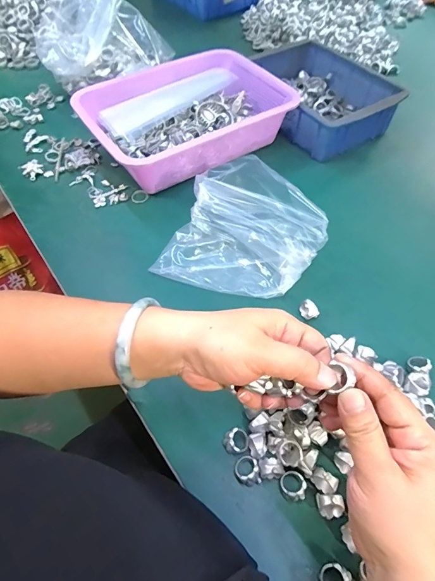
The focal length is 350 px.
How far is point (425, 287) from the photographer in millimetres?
441

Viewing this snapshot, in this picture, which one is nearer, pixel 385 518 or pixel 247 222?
pixel 385 518

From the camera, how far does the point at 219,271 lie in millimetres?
451

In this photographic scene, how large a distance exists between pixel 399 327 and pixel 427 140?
399mm

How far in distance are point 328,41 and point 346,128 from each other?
1.167 ft

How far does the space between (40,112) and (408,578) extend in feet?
2.61

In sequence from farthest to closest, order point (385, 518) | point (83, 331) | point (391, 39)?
point (391, 39)
point (83, 331)
point (385, 518)

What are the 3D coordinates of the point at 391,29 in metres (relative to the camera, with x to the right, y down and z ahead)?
(0.406, -0.610, 0.824)

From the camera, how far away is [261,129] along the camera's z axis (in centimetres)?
55.7

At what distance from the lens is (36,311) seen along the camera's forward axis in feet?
0.87

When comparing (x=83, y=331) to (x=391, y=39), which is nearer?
(x=83, y=331)

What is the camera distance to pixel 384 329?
40.4cm

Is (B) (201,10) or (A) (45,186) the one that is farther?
(B) (201,10)

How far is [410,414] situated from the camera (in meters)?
0.21

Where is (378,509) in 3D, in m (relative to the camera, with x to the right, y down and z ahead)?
(0.089, 0.121, 0.196)

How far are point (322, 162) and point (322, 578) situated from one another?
532 millimetres

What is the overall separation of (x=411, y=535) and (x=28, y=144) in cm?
70.0

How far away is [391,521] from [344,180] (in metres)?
0.48

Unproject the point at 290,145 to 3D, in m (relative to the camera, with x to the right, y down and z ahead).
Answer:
(0.122, -0.242, 0.590)

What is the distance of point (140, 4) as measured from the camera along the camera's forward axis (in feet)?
3.51

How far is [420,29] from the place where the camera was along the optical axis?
824 millimetres

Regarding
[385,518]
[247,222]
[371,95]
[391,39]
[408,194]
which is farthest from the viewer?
[391,39]

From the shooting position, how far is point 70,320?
0.860 feet
